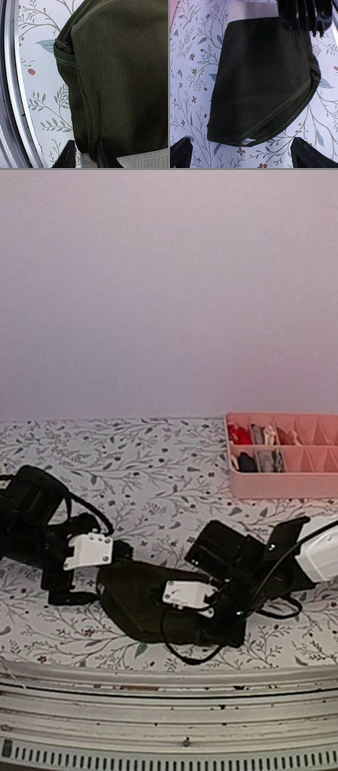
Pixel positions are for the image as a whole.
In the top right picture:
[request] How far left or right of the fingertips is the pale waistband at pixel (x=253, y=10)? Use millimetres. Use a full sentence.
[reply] The arm's lateral step to align the jaws with the pale waistband at pixel (x=253, y=10) is 19 millimetres right.
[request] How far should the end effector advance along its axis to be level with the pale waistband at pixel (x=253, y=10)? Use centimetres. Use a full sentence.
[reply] In the gripper's forward direction, the gap from the tips to the pale waistband at pixel (x=253, y=10) measures 15 centimetres.
